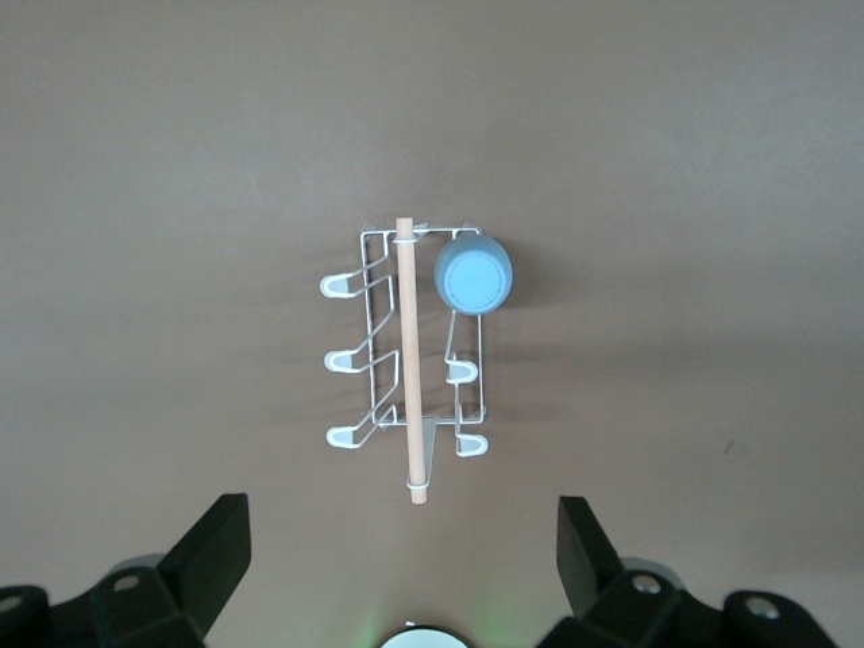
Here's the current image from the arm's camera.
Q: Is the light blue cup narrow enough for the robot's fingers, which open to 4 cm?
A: nope
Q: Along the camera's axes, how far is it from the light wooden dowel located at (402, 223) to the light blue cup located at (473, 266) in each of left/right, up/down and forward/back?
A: 5.7 cm right, 3.2 cm down, 2.0 cm forward
